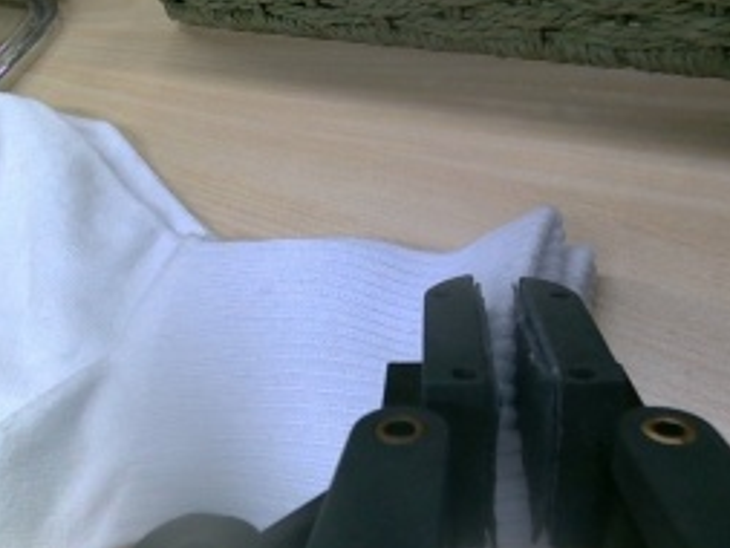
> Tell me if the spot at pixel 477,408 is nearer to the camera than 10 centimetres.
yes
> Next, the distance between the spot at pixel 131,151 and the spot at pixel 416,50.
10.4 centimetres
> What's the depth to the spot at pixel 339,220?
17.4 centimetres
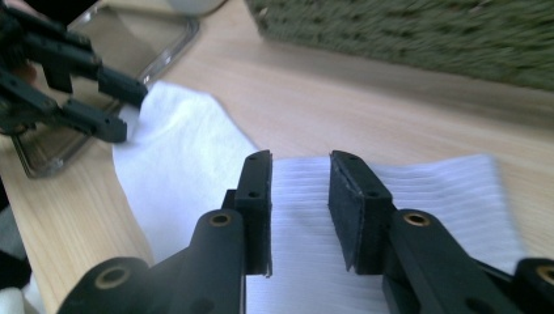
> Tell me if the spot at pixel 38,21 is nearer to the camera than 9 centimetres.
no
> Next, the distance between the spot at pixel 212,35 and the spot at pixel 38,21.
12.9 centimetres
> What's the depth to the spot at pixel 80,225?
18.9 centimetres
